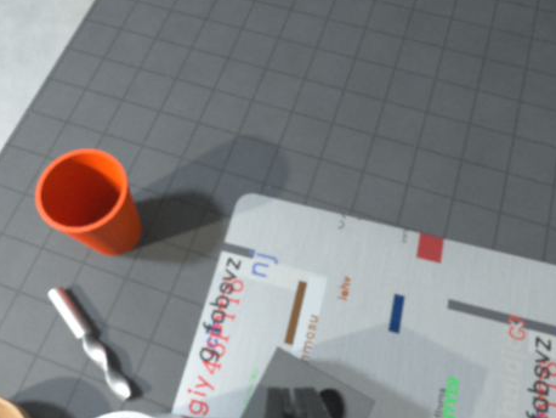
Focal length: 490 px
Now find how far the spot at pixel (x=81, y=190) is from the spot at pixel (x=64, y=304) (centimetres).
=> 9 centimeters.
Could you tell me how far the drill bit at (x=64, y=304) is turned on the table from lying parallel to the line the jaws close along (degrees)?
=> 50°.
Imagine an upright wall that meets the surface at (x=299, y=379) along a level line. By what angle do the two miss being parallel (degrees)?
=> 90°.
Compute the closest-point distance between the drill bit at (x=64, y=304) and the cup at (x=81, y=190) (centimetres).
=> 4 centimeters.
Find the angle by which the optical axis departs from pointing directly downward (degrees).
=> 23°.
